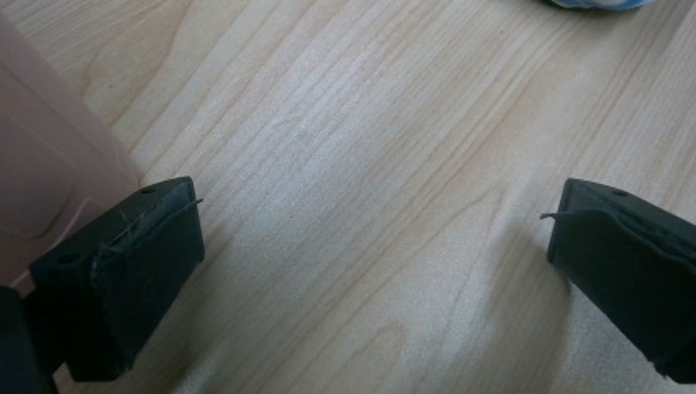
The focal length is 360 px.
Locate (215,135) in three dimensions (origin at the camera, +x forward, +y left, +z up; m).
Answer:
(0.110, 0.041, 0.019)

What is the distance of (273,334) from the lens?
0.089 m

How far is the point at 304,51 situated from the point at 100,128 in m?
0.069

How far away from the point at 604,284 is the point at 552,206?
0.114 feet

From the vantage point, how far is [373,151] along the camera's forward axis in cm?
10.8

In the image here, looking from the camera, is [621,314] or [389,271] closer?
[621,314]

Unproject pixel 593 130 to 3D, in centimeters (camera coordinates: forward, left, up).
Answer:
(11.2, -7.8, 2.1)

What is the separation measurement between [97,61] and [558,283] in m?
0.160

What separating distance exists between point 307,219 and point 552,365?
7.2 cm

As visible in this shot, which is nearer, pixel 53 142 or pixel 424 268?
pixel 53 142

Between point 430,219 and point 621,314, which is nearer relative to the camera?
point 621,314

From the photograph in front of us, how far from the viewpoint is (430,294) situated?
93 mm

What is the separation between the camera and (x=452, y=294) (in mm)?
93

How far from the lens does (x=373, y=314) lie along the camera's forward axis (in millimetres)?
91

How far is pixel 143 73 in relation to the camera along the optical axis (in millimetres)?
119

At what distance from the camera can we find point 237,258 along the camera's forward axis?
3.76 inches

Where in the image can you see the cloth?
(595, 4)

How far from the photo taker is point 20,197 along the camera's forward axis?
0.203ft
